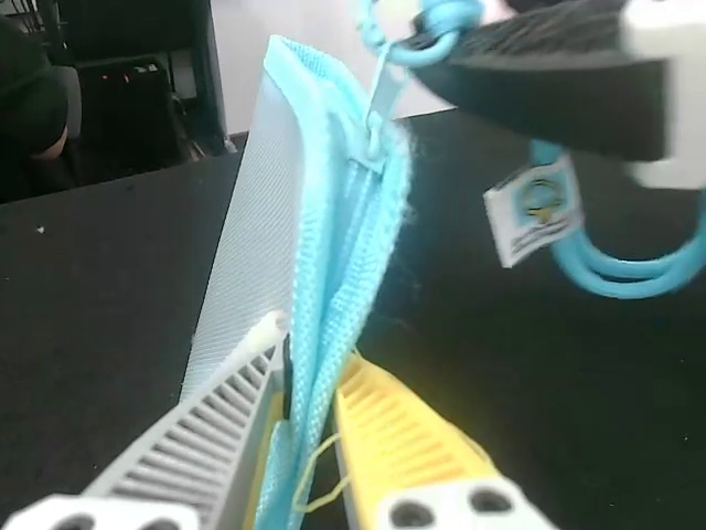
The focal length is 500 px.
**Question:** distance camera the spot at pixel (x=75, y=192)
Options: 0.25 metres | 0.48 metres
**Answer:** 0.48 metres

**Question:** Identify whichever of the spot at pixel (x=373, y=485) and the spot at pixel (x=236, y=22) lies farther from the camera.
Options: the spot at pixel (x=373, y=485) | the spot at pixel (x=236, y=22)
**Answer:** the spot at pixel (x=236, y=22)

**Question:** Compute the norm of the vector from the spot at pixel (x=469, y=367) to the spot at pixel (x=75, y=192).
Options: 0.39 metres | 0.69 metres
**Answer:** 0.39 metres

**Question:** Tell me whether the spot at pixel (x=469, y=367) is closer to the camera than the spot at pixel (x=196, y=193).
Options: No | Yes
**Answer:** Yes

